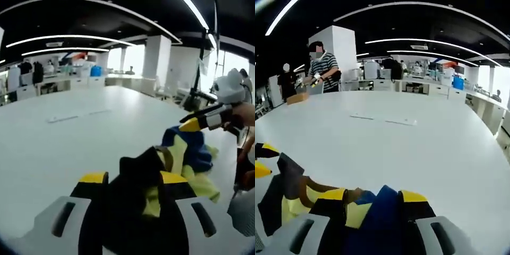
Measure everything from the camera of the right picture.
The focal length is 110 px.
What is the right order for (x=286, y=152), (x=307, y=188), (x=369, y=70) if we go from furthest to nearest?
(x=369, y=70)
(x=286, y=152)
(x=307, y=188)

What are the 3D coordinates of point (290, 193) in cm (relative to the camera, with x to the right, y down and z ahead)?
(-15.5, 11.1, 11.9)

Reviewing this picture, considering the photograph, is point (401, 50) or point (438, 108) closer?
point (438, 108)

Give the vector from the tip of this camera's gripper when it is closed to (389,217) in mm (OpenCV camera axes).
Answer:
(13, 32, -28)

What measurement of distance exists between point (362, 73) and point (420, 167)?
8.611 ft

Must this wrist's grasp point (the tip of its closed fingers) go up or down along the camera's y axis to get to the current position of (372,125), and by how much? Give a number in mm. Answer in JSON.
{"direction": "up", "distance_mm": 76}

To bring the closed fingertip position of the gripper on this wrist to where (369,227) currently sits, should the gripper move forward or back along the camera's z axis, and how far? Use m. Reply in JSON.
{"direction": "back", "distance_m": 0.033}

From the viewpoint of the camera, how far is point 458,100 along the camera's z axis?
178.6 centimetres

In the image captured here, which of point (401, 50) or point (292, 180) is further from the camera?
point (401, 50)

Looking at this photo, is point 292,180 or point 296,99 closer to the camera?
point 292,180

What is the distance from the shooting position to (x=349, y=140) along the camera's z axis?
341 millimetres

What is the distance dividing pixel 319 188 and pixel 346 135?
0.212 metres

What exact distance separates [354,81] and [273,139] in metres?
2.309

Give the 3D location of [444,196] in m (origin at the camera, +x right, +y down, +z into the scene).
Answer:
(0.128, 0.132, 0.168)

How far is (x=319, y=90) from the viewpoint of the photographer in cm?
128.7

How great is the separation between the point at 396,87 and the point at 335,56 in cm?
167.2

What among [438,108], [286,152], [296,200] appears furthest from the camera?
[438,108]

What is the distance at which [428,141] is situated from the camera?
32.8 centimetres

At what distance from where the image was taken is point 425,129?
393 mm

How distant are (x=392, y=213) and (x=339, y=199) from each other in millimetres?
65

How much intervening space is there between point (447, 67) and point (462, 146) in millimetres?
6250

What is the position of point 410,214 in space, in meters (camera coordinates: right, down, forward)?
(0.022, 0.061, 0.061)

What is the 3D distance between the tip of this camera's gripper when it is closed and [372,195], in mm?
78

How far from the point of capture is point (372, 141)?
33.4 centimetres

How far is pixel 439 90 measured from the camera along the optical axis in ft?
6.170

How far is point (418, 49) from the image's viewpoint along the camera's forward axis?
189.24 inches

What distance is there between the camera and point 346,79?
2451 mm
